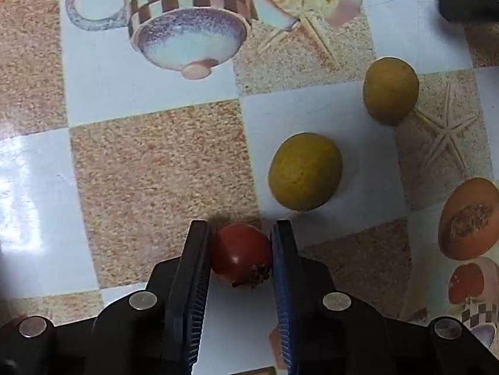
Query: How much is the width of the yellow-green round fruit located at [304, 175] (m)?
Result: 0.025 m
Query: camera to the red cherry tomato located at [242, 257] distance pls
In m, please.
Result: 0.109 m
